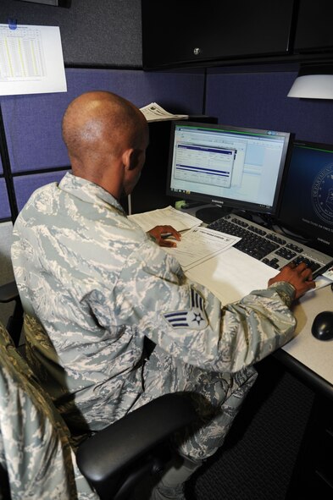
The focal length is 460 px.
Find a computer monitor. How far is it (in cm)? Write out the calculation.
Location: (226, 167)
Opposite edges: (169, 161), (282, 173)
Apparent span = sqrt((282 - 169)^2 + (173 - 161)^2) = 114 px
Physical span ≈ 38.6 cm
Distance = focal length * physical span / apparent span = 460 * 38.6 / 114 = 155.8 cm
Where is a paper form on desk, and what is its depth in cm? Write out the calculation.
Location: (231, 275)
Opposite edges: (186, 275), (277, 272)
Apparent span = sqrt((277 - 186)^2 + (275 - 272)^2) = 91 px
Physical span ≈ 25.3 cm
Distance = focal length * physical span / apparent span = 460 * 25.3 / 91 = 127.9 cm
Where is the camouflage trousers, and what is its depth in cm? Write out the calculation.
Location: (204, 397)
Opposite edges: (150, 355), (230, 427)
Apparent span = sqrt((230 - 150)^2 + (427 - 355)^2) = 108 px
Physical span ≈ 27.5 cm
Distance = focal length * physical span / apparent span = 460 * 27.5 / 108 = 117.1 cm
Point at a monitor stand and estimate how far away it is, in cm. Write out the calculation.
Location: (212, 213)
Opposite edges: (196, 216), (231, 210)
Apparent span = sqrt((231 - 196)^2 + (216 - 210)^2) = 36 px
Physical span ≈ 13.4 cm
Distance = focal length * physical span / apparent span = 460 * 13.4 / 36 = 171.2 cm
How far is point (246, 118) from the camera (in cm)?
174.6
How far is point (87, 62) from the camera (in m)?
1.551
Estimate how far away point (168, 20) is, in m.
1.465
